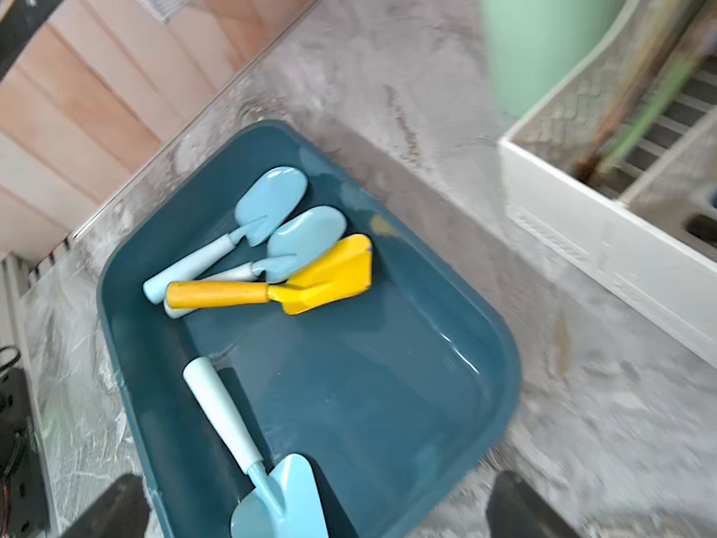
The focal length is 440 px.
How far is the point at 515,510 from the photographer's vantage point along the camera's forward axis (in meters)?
0.088

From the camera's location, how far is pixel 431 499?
24.4 centimetres

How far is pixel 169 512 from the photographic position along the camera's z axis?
291mm

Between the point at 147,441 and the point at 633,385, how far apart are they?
0.340 meters

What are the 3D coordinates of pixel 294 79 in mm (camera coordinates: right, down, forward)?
(-88, -238, 572)

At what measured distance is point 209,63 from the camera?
64.2cm

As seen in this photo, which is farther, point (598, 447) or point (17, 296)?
point (17, 296)

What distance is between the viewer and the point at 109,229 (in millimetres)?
569

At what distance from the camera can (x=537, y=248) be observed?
35.8 cm

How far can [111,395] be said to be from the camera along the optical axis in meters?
0.445

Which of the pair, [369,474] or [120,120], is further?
[120,120]

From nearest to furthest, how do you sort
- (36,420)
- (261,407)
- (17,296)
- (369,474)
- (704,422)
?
(704,422) → (369,474) → (261,407) → (36,420) → (17,296)

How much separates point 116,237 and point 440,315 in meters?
0.440

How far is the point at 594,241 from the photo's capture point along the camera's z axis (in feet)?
0.980

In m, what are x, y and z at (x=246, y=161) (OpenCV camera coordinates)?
(-0.120, -0.107, 0.450)

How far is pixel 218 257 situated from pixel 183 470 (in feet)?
0.627

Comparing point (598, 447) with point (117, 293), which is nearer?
point (598, 447)

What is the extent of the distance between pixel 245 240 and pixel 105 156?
0.344m

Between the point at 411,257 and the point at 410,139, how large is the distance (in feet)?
0.552

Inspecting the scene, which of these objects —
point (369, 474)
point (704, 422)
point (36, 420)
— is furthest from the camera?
point (36, 420)

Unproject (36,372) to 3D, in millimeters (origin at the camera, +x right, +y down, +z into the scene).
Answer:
(-390, 116, 503)

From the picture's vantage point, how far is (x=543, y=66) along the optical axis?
0.364 metres

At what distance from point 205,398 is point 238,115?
36.8 cm
